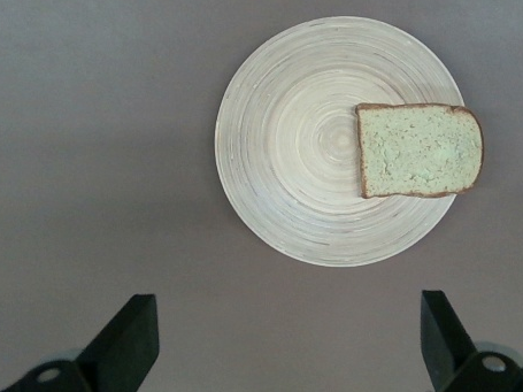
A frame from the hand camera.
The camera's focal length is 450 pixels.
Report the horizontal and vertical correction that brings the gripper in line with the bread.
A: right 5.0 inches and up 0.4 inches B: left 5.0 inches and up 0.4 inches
A

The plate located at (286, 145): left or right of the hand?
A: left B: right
A

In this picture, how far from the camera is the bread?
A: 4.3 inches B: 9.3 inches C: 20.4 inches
C

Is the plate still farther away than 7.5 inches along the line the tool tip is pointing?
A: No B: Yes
B

